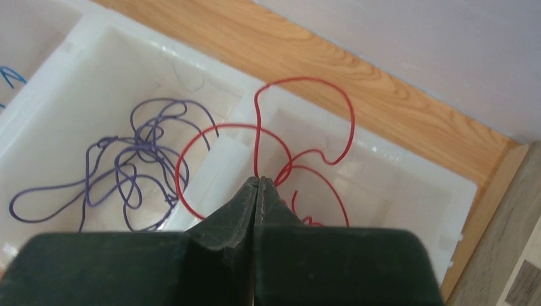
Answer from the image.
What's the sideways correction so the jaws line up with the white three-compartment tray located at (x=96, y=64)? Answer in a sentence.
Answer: The lateral offset of the white three-compartment tray located at (x=96, y=64) from the gripper fingertips is 4.1 inches left.
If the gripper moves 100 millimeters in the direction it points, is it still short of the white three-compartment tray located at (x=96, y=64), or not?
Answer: No
